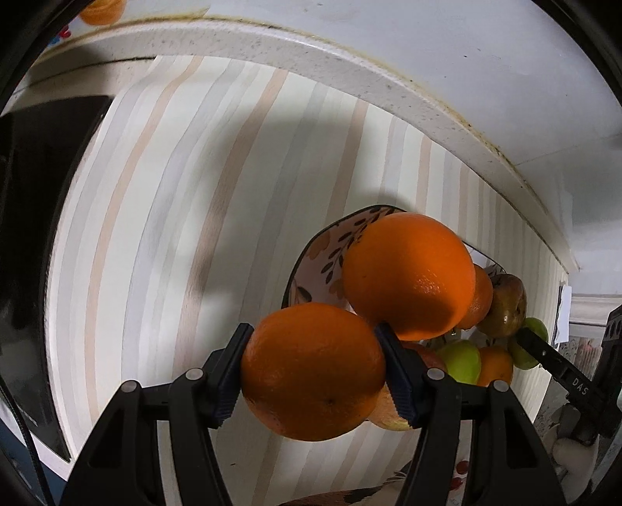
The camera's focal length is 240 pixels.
- the spot at (174, 154) range from camera: 14 centimeters
- proximity winner the spot at (451, 187) vs the spot at (363, 382): The spot at (363, 382)
- true distance the spot at (168, 299) to the spot at (451, 187): 28 centimeters
- depth of the spot at (168, 299): 14 centimeters
